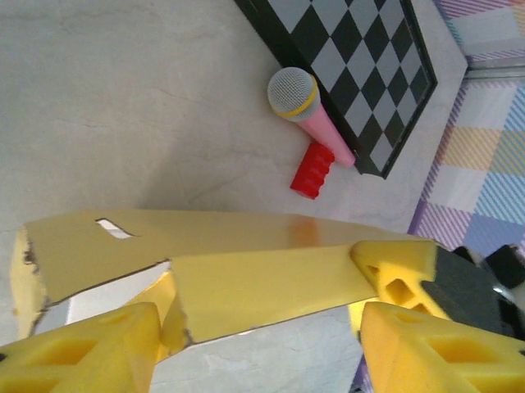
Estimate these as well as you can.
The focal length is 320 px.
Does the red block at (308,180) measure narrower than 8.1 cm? yep
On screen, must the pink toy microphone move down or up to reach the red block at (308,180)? down
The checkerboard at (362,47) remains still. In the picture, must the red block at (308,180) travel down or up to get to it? up
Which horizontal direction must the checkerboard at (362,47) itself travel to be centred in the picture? left
